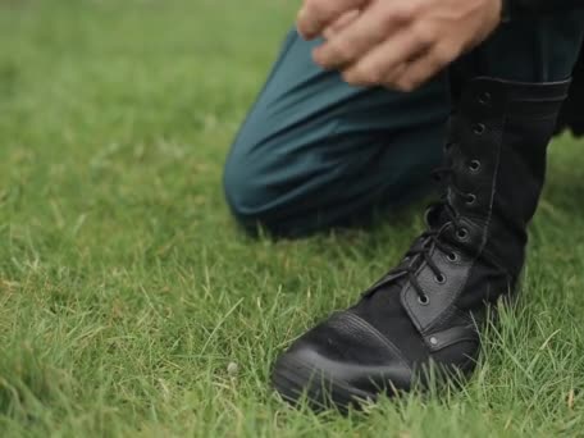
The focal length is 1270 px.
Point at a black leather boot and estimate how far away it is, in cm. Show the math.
Location: (439, 258)
Edge pixels: (340, 406), (560, 83)
Span in pixels = √((560 - 340)² + (406 - 83)²) = 391 px
Actual span ≈ 33.0 cm
Depth = focal length × actual span / span in pixels = 1270 × 33.0 / 391 = 107.2 cm
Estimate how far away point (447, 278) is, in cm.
108.5
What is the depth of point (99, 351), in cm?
105.8
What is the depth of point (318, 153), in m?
1.33
